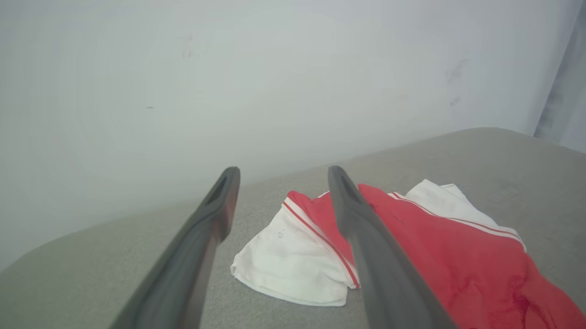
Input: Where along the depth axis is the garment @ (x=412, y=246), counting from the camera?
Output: around 215 mm
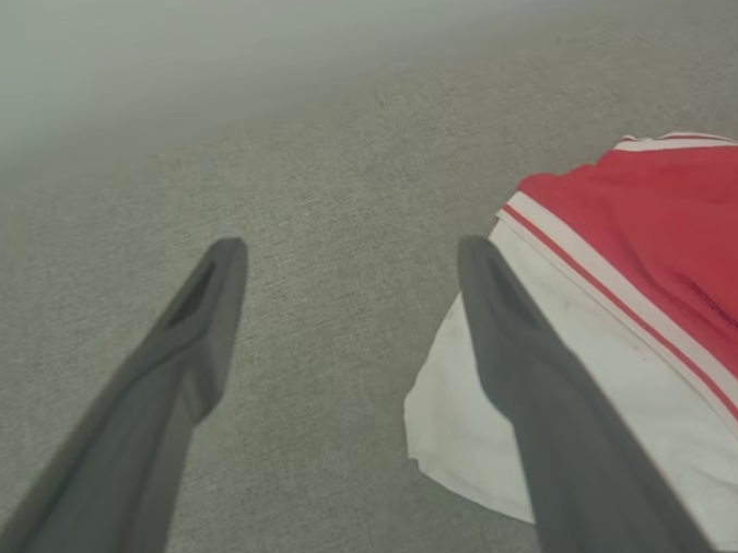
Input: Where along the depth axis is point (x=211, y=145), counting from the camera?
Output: around 327 mm
